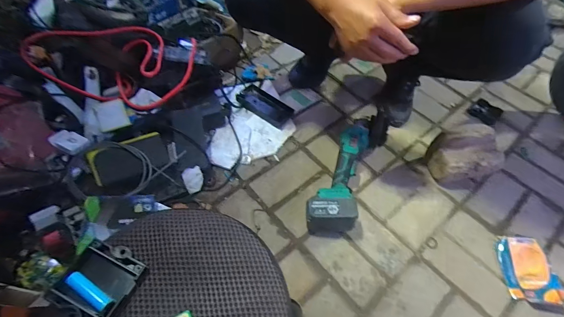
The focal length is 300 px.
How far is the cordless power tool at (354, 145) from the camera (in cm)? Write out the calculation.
Opposite edges: (378, 108), (334, 233)
True size parallel to the image plane ≈ 34.1 cm
Apparent size = sqrt((378 - 334)^2 + (233 - 108)^2) = 133 px
Depth = focal length * true size / apparent size = 300 * 34.1 / 133 = 76.9 cm
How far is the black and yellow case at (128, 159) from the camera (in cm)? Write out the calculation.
Opposite edges: (90, 169), (169, 152)
True size parallel to the image plane ≈ 19.1 cm
Apparent size = sqrt((169 - 90)^2 + (169 - 152)^2) = 81 px
Depth = focal length * true size / apparent size = 300 * 19.1 / 81 = 70.7 cm
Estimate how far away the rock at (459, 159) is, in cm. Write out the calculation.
Opposite edges: (427, 167), (496, 135)
True size parallel to the image plane ≈ 20.4 cm
Apparent size = sqrt((496 - 427)^2 + (167 - 135)^2) = 76 px
Depth = focal length * true size / apparent size = 300 * 20.4 / 76 = 80.5 cm
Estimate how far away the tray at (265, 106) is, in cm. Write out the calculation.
Opposite edges: (241, 91), (288, 120)
True size parallel to the image plane ≈ 17.1 cm
Apparent size = sqrt((288 - 241)^2 + (120 - 91)^2) = 55 px
Depth = focal length * true size / apparent size = 300 * 17.1 / 55 = 93.3 cm
